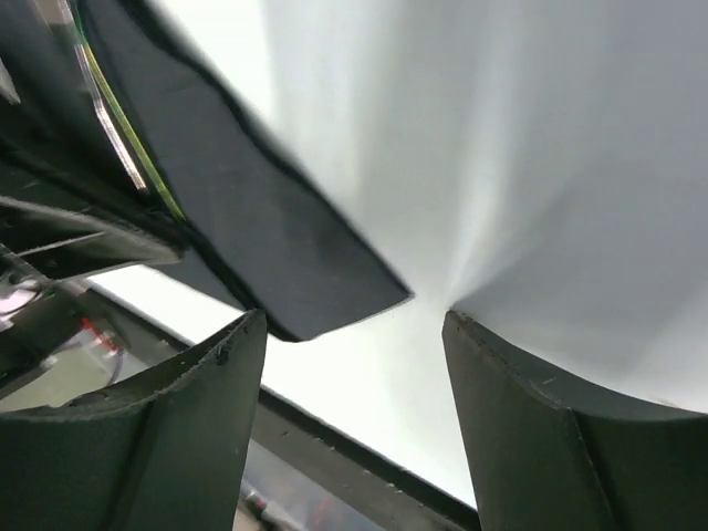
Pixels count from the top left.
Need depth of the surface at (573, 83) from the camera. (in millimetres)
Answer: 89 mm
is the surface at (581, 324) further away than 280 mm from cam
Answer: no
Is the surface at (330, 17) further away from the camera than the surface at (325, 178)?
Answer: no
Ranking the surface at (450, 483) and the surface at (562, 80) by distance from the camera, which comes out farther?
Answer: the surface at (450, 483)
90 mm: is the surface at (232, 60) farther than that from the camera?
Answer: yes
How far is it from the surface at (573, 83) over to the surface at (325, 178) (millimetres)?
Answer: 81 mm
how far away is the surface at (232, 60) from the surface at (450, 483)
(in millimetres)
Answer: 247 mm
